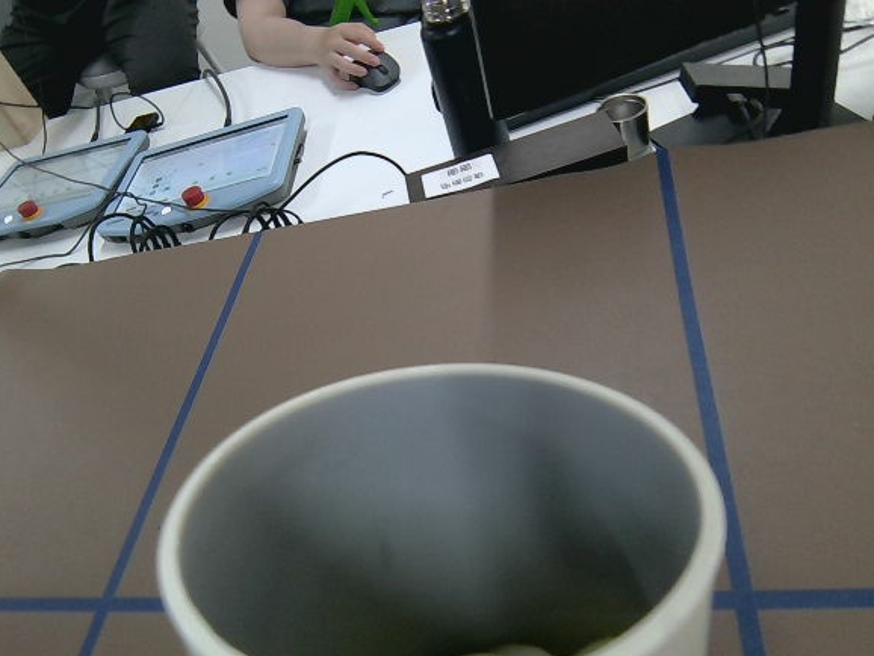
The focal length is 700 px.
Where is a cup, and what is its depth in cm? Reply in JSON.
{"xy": [407, 520], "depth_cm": 13.6}
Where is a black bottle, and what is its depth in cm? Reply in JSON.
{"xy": [448, 34], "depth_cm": 73.9}
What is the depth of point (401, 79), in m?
1.101
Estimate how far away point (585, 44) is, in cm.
63.6
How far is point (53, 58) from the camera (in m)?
1.684
